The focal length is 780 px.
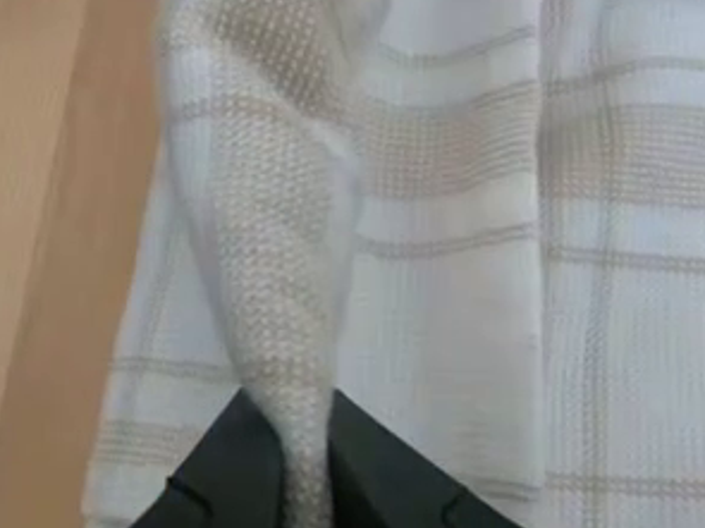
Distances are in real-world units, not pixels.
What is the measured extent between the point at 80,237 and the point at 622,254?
0.359 ft

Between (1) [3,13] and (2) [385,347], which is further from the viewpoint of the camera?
(1) [3,13]

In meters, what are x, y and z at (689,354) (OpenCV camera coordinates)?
(0.059, 0.016, 0.149)

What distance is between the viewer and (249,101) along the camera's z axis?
12.2 cm

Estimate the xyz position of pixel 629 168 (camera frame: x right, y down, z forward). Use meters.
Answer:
(0.052, -0.018, 0.160)

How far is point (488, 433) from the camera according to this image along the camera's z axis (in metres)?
0.138

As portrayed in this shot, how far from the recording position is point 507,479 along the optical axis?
0.443 ft

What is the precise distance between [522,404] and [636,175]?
0.173 ft

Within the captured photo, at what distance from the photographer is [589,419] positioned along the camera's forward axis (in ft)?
0.469

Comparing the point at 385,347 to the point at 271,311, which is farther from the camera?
the point at 385,347

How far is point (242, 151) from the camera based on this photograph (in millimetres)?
115

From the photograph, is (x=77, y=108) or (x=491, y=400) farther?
(x=77, y=108)

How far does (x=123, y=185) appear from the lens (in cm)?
16.7

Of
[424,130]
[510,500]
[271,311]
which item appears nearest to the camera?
[271,311]

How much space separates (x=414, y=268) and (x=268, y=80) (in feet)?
0.150

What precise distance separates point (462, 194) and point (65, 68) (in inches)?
3.85

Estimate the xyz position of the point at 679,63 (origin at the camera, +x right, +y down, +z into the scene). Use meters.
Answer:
(0.064, -0.040, 0.167)

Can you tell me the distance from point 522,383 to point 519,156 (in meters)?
0.043

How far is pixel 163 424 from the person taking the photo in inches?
5.53

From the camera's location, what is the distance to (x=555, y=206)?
15.7 cm

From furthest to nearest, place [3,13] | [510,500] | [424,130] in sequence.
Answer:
1. [3,13]
2. [424,130]
3. [510,500]

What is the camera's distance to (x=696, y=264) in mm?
155

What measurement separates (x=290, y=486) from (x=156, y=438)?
0.214ft
